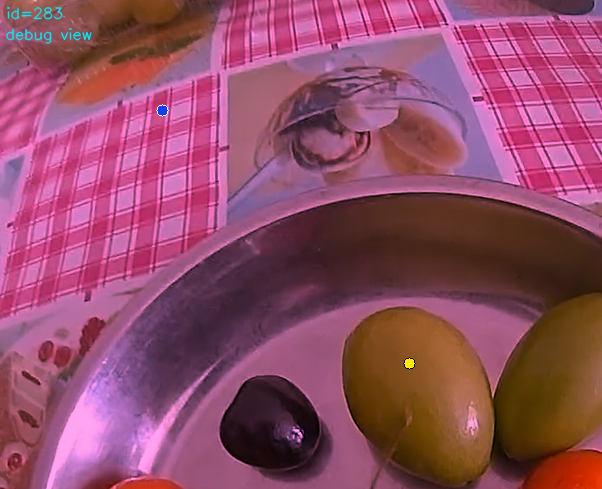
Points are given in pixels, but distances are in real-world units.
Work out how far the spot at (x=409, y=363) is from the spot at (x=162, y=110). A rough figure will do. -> ~21 centimetres
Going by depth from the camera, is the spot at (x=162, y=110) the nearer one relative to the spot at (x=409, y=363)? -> no
